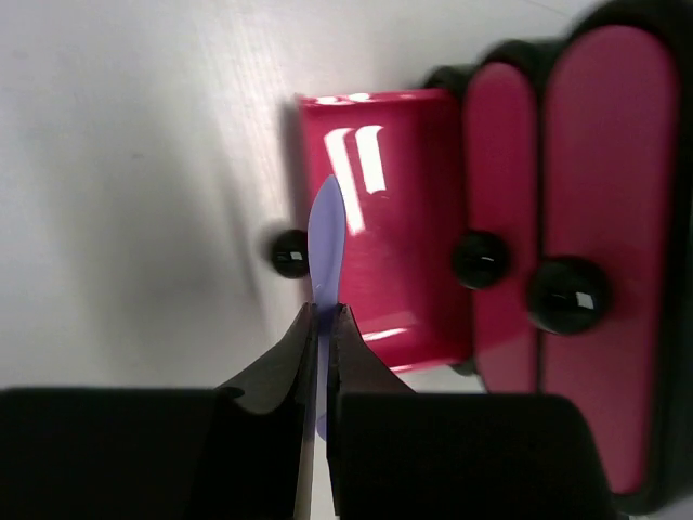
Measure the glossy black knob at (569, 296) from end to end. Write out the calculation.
Physical span ≈ 3.0 cm
Edge pixels: (569, 257), (569, 334)
Apparent span = 334 − 257 = 77 px
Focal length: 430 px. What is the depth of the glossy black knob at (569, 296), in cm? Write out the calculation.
Distance from the camera = focal length × physical span ÷ apparent span = 430 × 3.0 ÷ 77 = 16.8 cm
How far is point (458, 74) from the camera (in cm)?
23.8
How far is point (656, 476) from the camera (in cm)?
15.6
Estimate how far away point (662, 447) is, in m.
0.151
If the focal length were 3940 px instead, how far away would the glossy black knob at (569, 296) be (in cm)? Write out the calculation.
Distance from the camera = focal length × physical span ÷ apparent span = 3940 × 3.0 ÷ 77 = 153.5 cm
